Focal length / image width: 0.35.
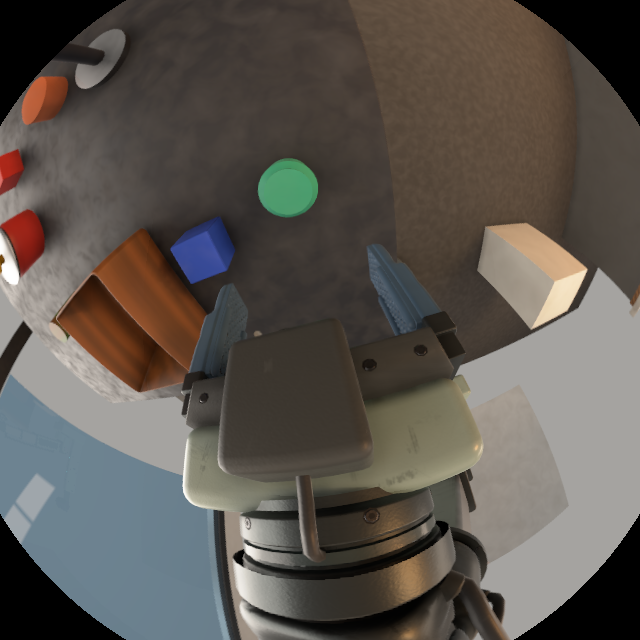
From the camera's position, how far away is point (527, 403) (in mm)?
3521

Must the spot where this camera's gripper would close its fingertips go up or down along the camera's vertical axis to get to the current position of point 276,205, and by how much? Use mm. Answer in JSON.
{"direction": "up", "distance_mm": 81}

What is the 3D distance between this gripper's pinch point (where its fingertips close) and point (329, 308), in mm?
262

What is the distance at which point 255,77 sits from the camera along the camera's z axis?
0.480ft

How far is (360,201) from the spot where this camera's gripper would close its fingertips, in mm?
201

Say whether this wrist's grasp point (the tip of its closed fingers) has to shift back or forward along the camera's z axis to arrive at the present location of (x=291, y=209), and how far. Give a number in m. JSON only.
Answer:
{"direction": "forward", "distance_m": 0.043}

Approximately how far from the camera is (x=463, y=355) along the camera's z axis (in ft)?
0.24

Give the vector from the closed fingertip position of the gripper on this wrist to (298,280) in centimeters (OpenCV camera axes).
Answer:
(-2.3, -3.6, 21.0)

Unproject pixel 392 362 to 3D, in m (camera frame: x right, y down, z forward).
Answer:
(0.023, 0.013, 0.068)

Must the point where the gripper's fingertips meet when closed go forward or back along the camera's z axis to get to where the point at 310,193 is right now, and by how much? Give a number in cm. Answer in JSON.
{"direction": "forward", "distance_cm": 3.4}

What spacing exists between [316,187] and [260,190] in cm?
5.5

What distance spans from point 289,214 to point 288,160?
2.30 inches

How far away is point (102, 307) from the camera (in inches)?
11.19

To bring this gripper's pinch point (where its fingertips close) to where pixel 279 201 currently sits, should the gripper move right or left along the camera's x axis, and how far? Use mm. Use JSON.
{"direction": "left", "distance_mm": 26}

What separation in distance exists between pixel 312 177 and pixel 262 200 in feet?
0.18

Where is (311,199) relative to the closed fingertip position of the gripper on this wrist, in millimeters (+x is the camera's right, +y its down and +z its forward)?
(4, -91, 46)

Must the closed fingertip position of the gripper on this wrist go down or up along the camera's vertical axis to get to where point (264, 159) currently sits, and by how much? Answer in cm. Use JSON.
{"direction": "up", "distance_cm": 17.4}

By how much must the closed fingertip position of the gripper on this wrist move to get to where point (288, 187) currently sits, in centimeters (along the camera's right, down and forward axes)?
(-1.7, -9.4, 2.8)

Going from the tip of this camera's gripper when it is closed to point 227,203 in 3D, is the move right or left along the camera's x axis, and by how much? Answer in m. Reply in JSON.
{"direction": "left", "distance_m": 0.113}

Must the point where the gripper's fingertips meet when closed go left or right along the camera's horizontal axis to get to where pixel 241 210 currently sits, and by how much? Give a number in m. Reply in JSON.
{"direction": "left", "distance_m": 0.095}
